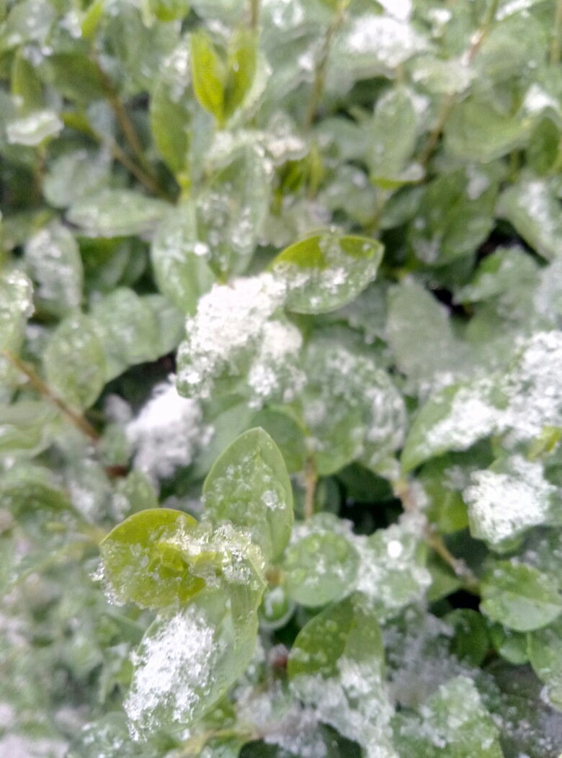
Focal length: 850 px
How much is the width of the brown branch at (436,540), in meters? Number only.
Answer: 0.003
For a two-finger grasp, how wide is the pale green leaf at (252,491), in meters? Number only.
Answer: 0.017
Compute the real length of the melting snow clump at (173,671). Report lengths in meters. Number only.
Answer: 0.026
